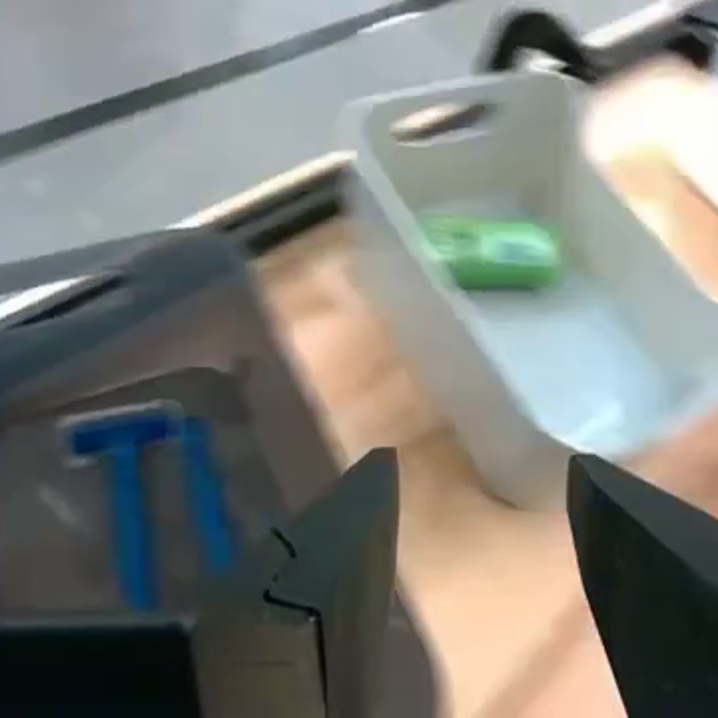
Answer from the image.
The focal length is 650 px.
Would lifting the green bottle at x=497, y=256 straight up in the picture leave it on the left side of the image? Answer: no
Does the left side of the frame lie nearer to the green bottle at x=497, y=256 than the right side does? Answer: no
